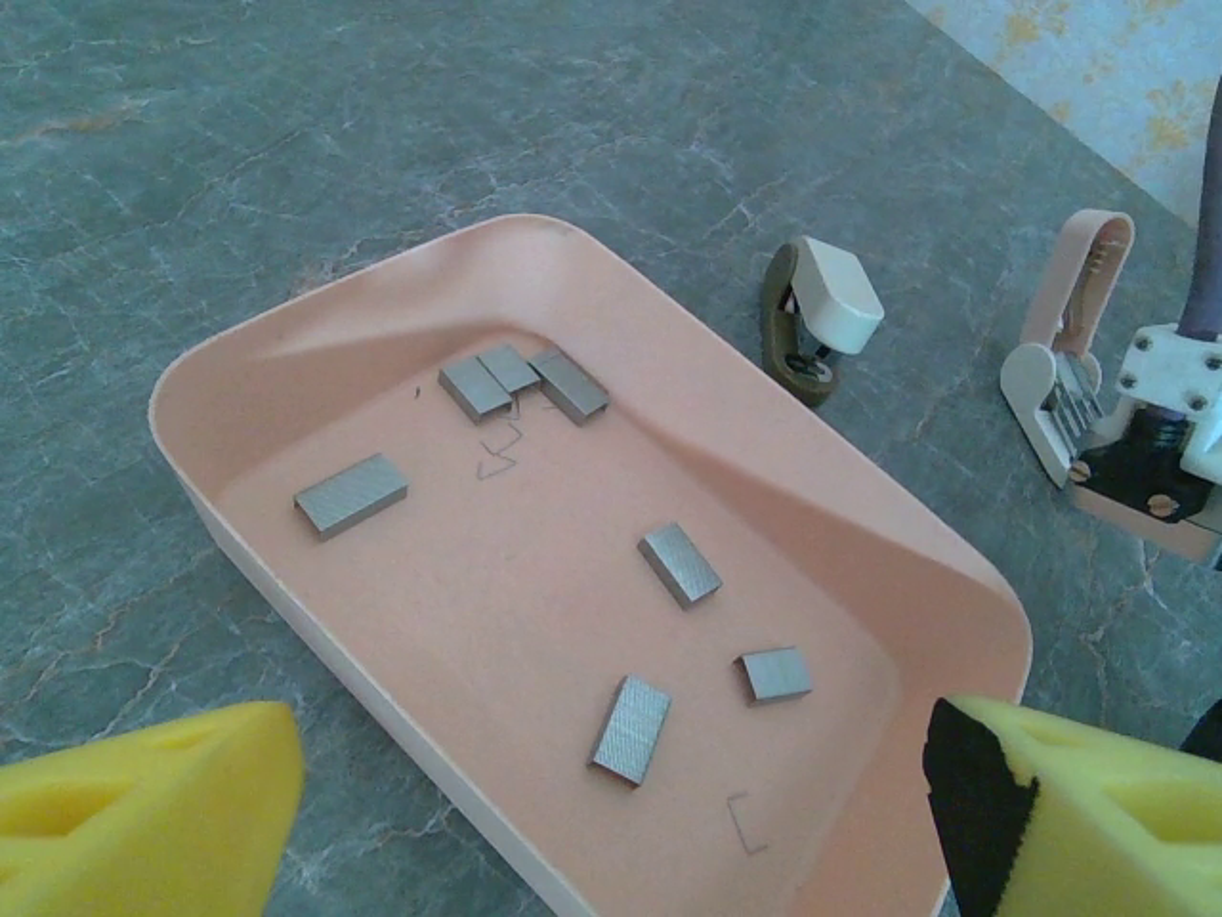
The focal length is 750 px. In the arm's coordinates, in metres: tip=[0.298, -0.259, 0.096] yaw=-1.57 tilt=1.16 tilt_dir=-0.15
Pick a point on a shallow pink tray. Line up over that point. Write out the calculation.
Shallow pink tray: pixel (841, 516)
Going straight down, the gripper lands at: (483, 868)
Error right in the picture ~ 0.086 m
Error up in the picture ~ 0.088 m
Picture right, in the arm's axes = (cos(yaw), sin(yaw)) = (cos(-1.57), sin(-1.57)) = (0.001, -1.000)
Picture up, in the arm's axes = (-sin(yaw), cos(yaw)) = (1.000, 0.001)
Move = error right * picture right + error up * picture up = 0.086 * (0.001, -1.000) + 0.088 * (1.000, 0.001) = (0.088, -0.086) m
New position = tip + move = (0.298, -0.259) + (0.088, -0.086) = (0.386, -0.345) m
Distance to move = sqrt(0.088**2 + (-0.086)**2) = 0.123 m
Already lined up (within 0.02 m)? 0.123 >= 0.02, so no
